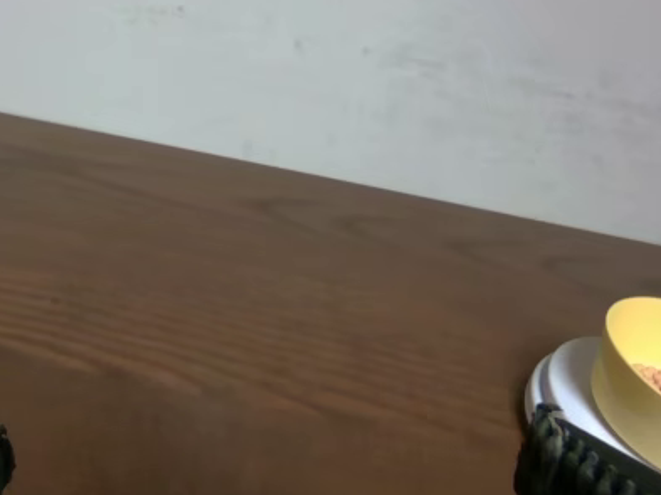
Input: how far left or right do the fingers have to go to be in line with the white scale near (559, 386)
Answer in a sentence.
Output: In the left-right direction, the white scale is displaced from the claw by 16.8 centimetres to the right.
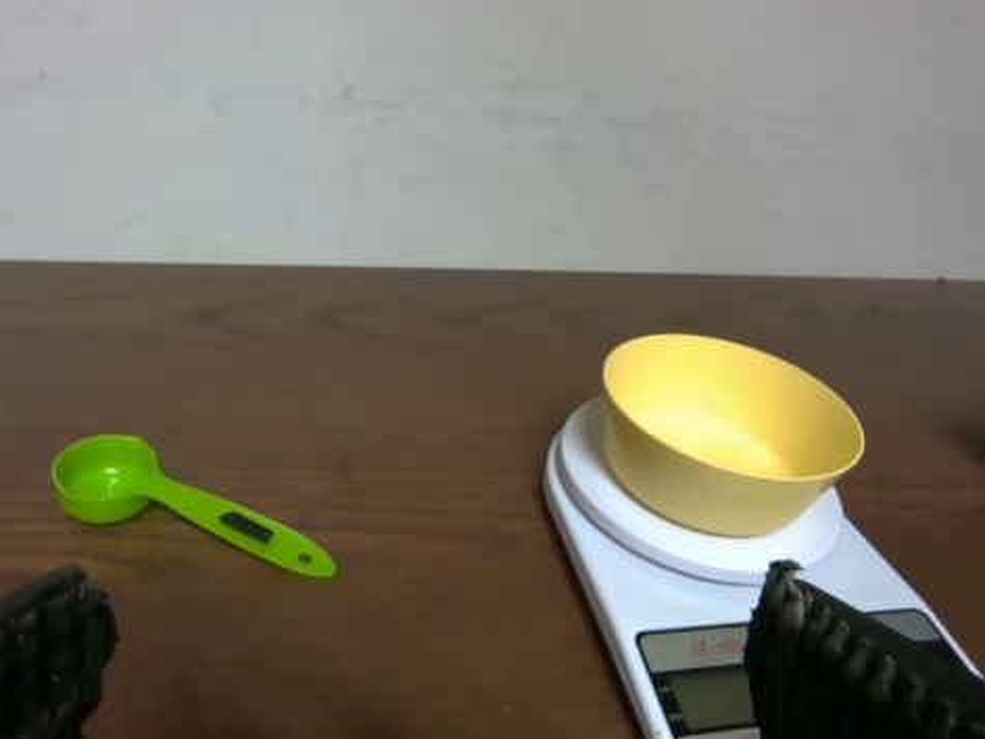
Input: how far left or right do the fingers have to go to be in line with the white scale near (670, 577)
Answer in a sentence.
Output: In the left-right direction, the white scale is displaced from the claw by 10.2 centimetres to the right.
